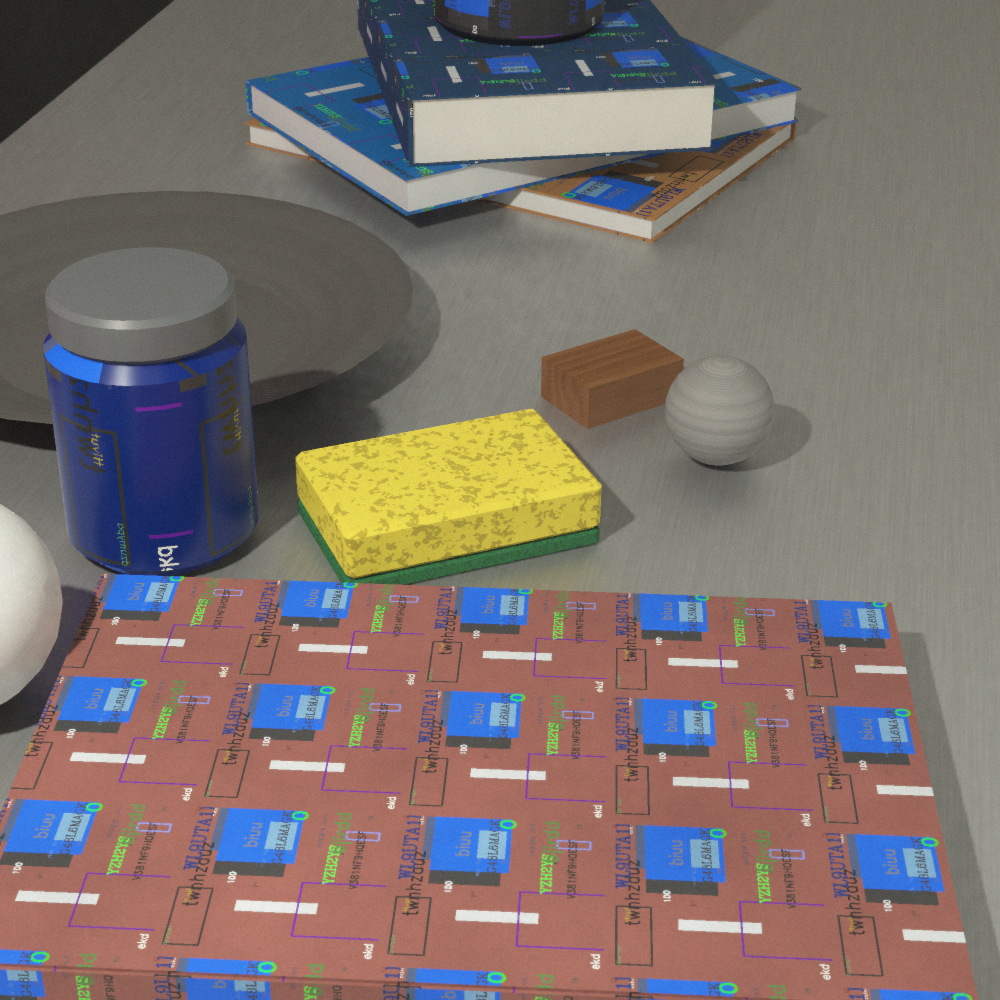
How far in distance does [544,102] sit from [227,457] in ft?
1.047

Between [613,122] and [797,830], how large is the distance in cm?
46.1

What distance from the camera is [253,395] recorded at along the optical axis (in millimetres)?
708

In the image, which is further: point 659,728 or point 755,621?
point 755,621

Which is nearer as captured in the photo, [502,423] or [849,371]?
[502,423]

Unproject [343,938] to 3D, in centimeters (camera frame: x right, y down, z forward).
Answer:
(-3.8, 10.6, 45.9)

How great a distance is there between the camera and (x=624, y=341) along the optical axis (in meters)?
0.742

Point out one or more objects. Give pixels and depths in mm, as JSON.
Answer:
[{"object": "book", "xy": [537, 88], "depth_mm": 862}, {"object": "sponge", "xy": [447, 499], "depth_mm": 625}]

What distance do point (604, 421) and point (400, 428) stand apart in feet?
0.255

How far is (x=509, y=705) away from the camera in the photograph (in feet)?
1.767

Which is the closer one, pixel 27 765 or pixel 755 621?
pixel 27 765

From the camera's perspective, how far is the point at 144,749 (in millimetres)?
520

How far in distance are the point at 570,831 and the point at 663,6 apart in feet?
2.624

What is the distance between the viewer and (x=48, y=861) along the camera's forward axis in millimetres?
481

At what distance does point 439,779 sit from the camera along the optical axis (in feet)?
1.675

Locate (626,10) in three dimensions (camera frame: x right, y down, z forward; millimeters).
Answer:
(65, -250, 965)

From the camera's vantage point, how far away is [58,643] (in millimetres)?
596

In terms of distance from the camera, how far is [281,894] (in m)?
0.472
